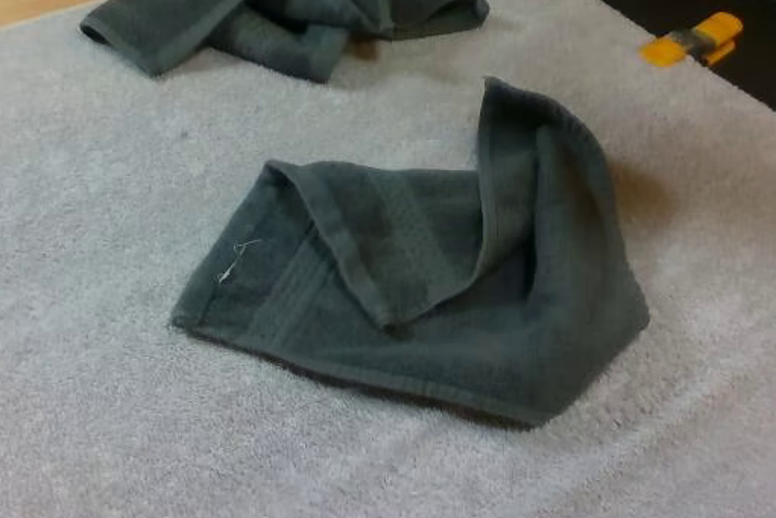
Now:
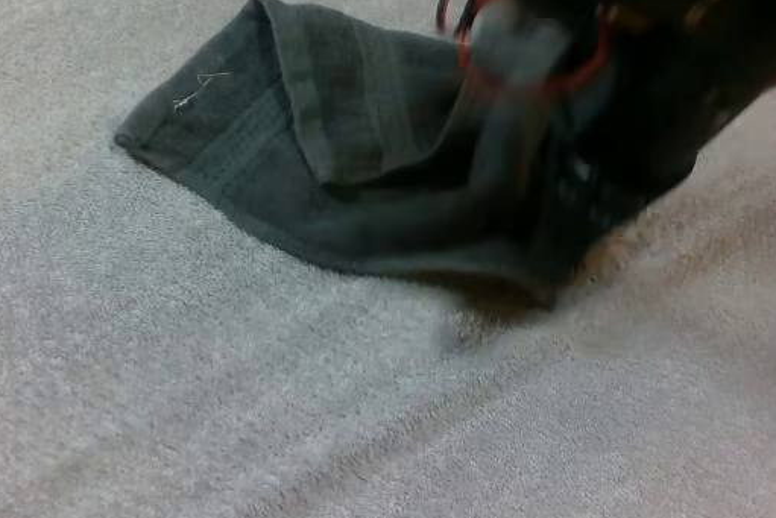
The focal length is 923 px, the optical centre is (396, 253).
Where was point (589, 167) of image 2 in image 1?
moved
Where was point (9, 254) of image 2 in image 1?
[49, 433]
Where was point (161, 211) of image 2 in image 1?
[194, 381]
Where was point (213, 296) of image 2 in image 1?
[245, 464]
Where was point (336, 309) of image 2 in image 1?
[366, 469]
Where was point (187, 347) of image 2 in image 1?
[222, 517]
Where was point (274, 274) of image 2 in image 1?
[304, 437]
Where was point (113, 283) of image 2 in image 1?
[148, 456]
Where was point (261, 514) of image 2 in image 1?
out of view
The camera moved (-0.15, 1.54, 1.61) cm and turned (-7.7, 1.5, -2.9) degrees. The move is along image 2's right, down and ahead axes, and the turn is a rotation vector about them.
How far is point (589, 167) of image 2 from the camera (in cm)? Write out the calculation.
Match in image 1: it moved, so can't triangulate
Depth ≈ 38.1 cm
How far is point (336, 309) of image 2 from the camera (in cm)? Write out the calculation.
Match in image 1: (366, 469)
Lens distortion: small
Corrected for the turn = (366, 469) rotated by (7.7, -1.5, 2.9) degrees = (335, 339)
Shift in y = 339 - 309 = 30 px
Pixels from centre = 339 - 253 = 86 px
Depth = (focal length * move down - pixels from centre * move ahead) / shift = (923 * 1.54 - 86 * 1.61) / 30 = (1421.42 - 138.46) / 30 = 1282.96 / 30 = 42.8 cm
